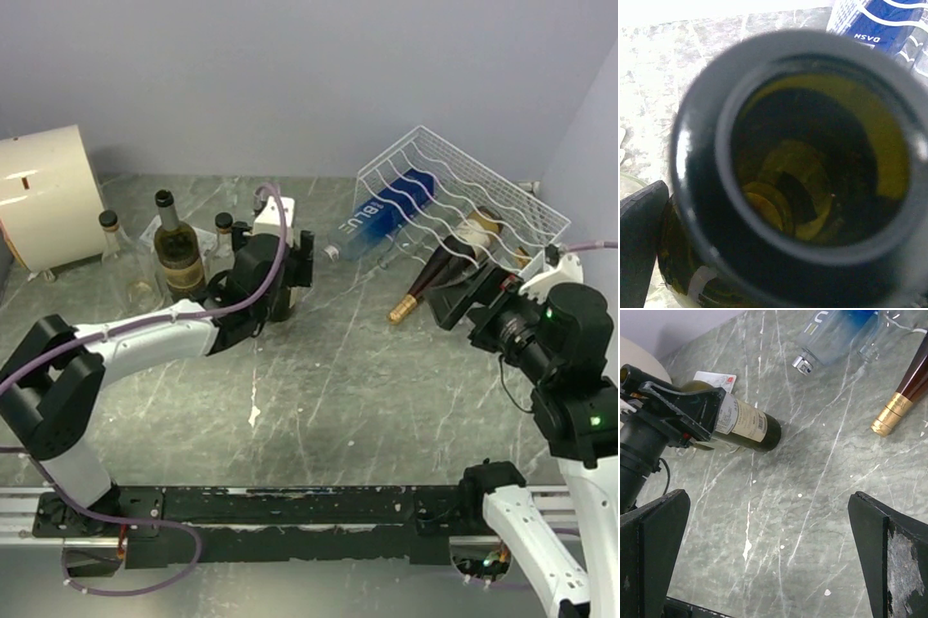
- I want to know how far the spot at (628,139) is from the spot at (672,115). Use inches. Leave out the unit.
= 2.5
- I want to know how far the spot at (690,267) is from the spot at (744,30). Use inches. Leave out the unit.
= 15.7
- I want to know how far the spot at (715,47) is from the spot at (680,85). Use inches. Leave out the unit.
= 3.3
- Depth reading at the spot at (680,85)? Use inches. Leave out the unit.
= 14.7
